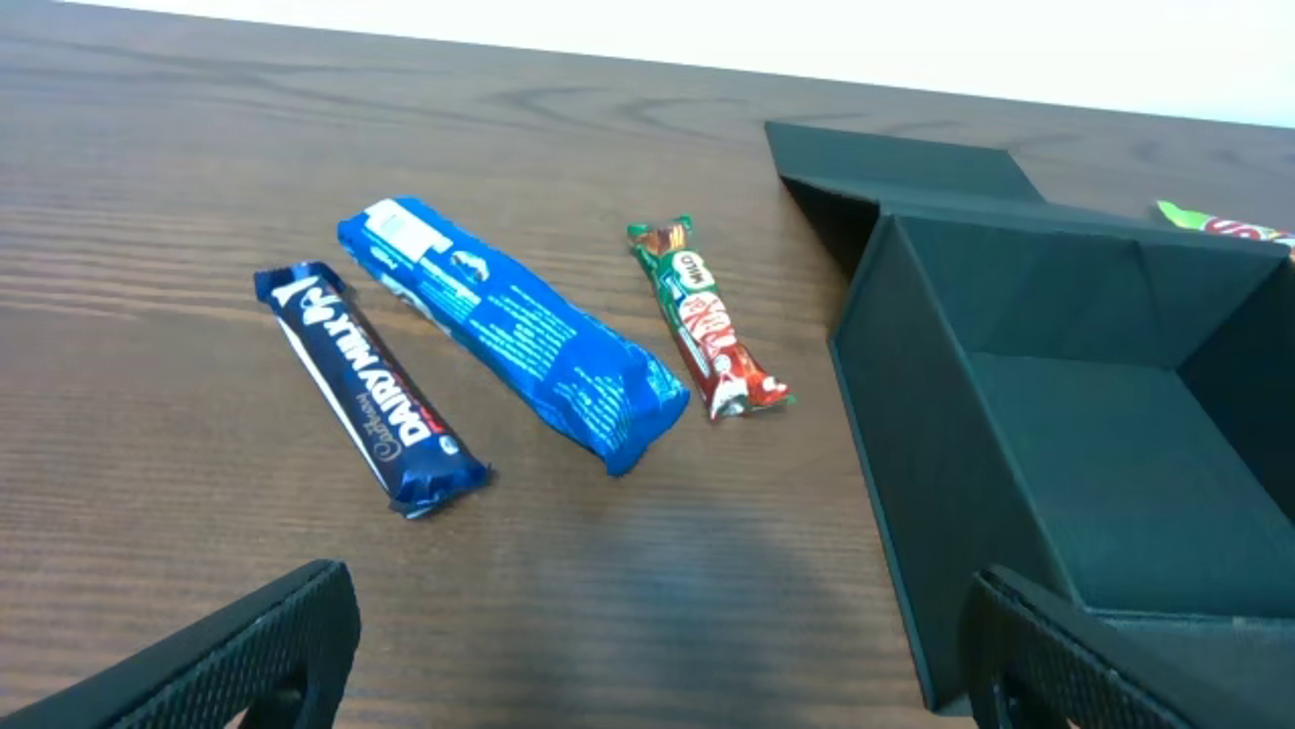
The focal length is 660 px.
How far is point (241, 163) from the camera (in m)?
0.384
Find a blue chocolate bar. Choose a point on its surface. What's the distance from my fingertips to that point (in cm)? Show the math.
Where the fingertips would meet: at (646, 598), depth ~ 9.5 cm
Blue chocolate bar: at (599, 387), depth ~ 25.6 cm
Ahead = object depth - fingertip depth = 25.6 - 9.5 = 16.1 cm
Right of the fingertips ~ -2.0 cm
Down from the fingertips ~ -2.5 cm
Distance = sqrt(ahead**2 + right**2 + down**2) = sqrt(16.1**2 + (-2.0)**2 + (-2.5)**2) = 16.4 cm
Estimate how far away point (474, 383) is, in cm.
29.2
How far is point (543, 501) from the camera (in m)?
0.255
